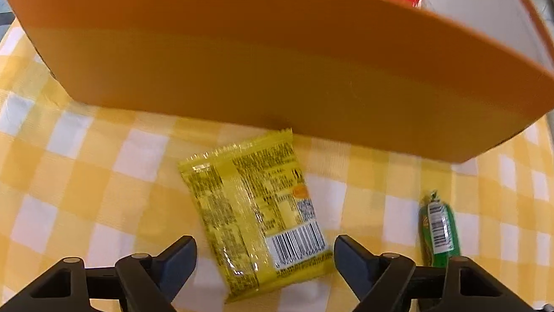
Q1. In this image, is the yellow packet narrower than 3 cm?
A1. nope

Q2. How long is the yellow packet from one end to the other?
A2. approximately 8.2 cm

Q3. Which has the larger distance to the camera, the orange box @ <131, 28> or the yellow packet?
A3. the yellow packet

